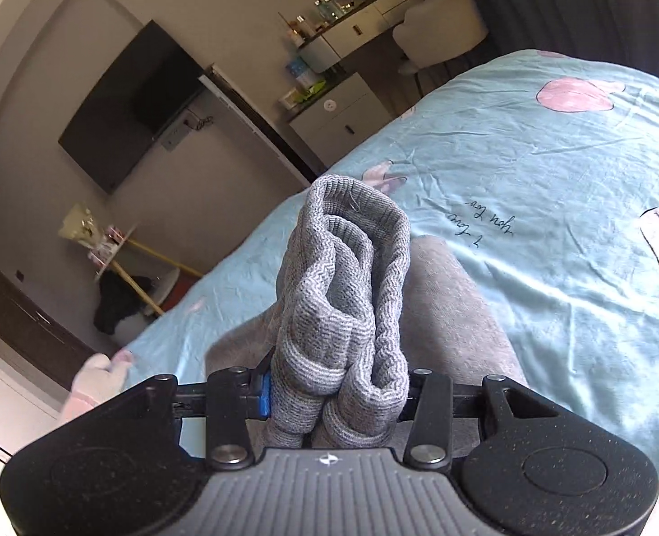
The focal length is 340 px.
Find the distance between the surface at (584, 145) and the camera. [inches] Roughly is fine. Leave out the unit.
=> 11
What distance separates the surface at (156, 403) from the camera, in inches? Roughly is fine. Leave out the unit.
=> 3
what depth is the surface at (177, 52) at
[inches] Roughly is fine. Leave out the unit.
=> 55
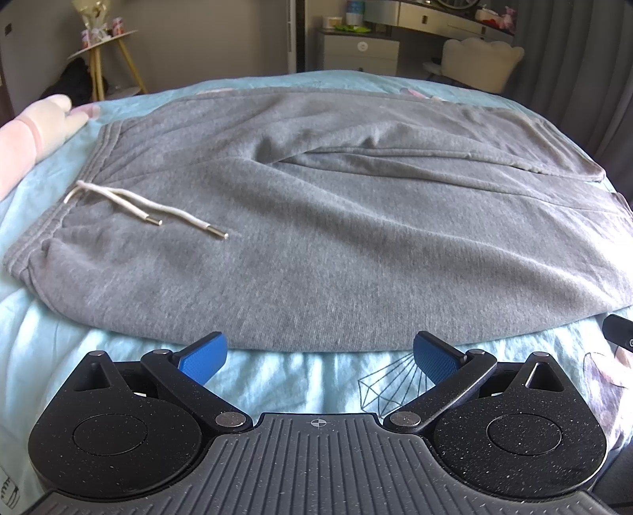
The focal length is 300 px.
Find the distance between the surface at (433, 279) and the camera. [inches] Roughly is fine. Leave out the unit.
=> 9
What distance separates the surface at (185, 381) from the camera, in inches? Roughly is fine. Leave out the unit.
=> 3
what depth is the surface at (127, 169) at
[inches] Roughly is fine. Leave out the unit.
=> 12
